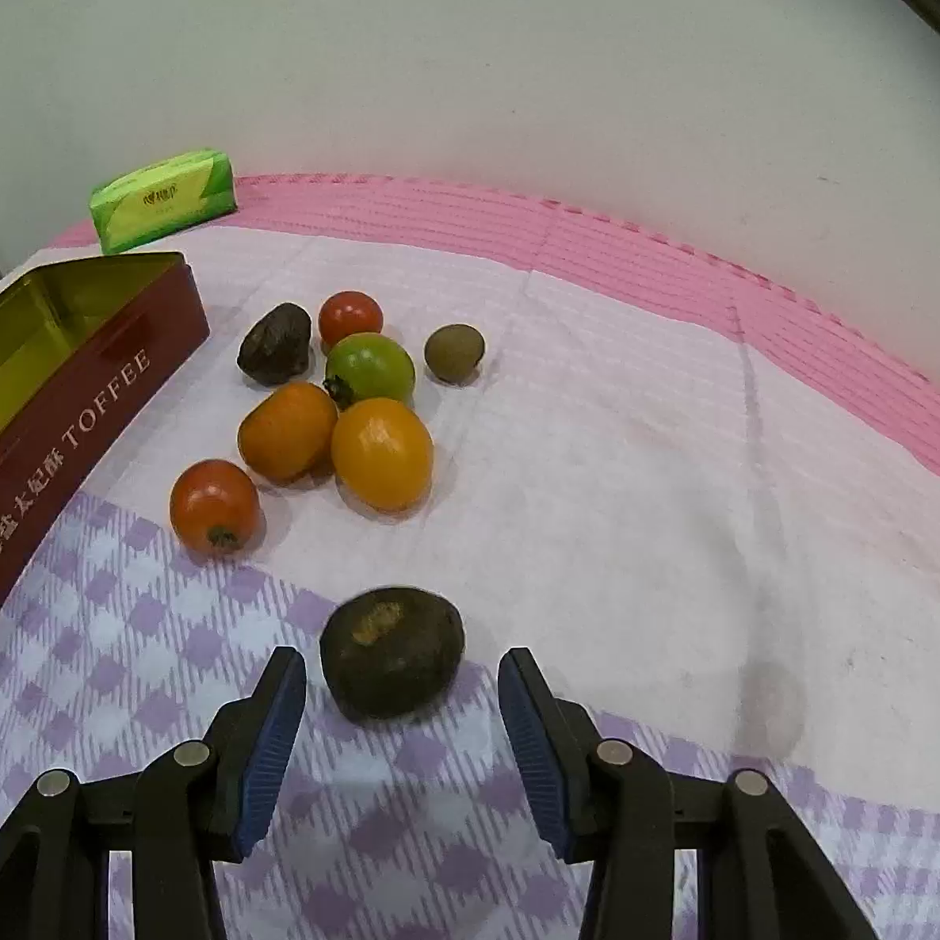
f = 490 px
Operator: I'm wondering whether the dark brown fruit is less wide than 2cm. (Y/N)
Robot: N
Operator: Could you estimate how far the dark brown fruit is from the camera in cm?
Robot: about 11.7cm
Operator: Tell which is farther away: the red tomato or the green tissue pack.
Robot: the green tissue pack
